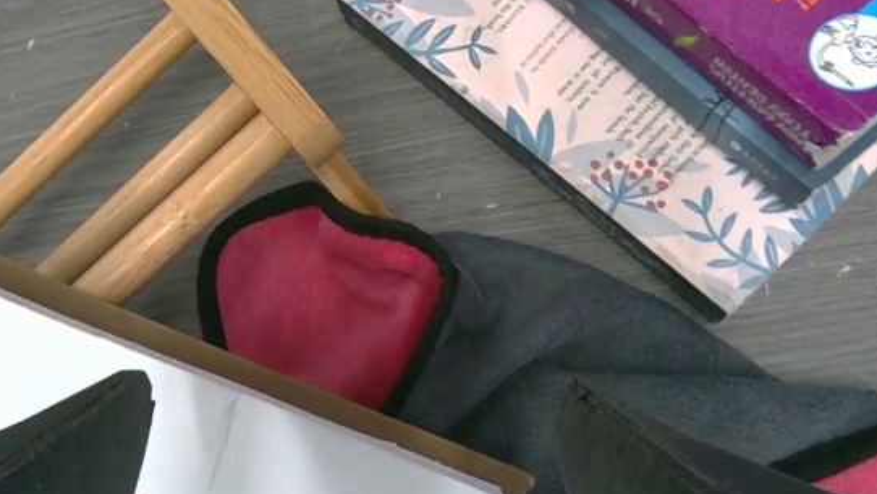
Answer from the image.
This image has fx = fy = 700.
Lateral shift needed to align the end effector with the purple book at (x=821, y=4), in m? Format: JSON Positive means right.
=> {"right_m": 0.135}
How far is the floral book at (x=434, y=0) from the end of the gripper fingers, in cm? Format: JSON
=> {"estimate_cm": 18.9}
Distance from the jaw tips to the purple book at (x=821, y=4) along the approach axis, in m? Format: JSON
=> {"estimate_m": 0.111}
